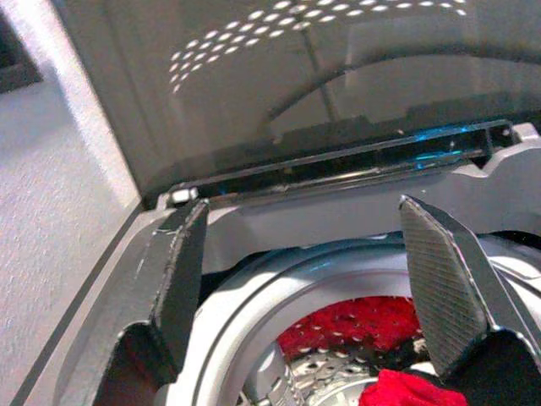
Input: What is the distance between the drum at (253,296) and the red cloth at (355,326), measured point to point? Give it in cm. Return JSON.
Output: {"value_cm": 23.0}
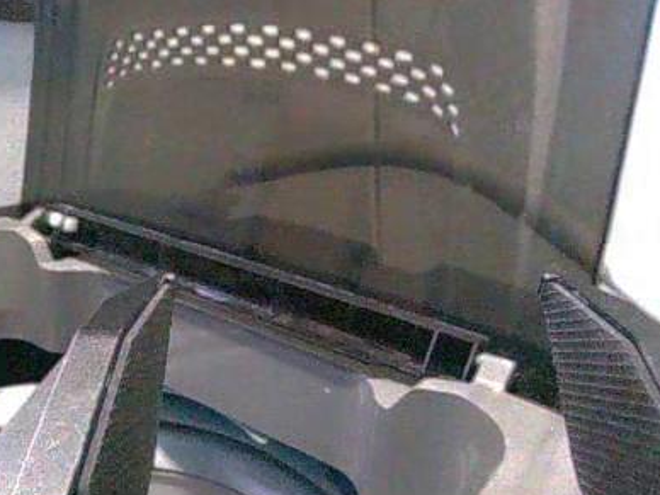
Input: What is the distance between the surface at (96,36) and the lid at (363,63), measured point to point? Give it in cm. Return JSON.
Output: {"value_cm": 21.5}
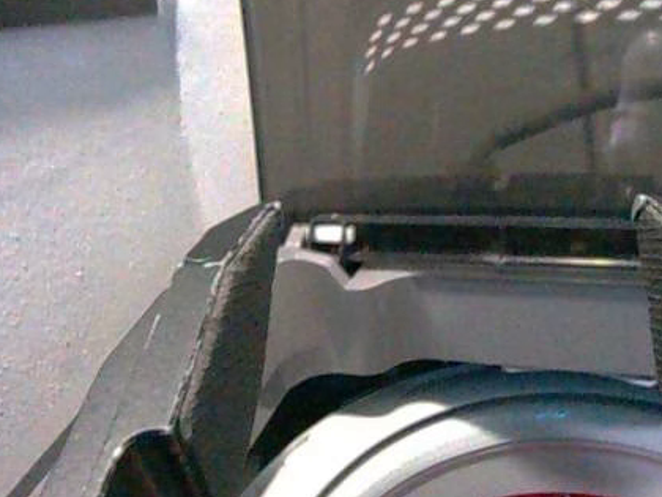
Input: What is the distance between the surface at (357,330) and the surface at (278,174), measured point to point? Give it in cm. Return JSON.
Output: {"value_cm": 11.4}
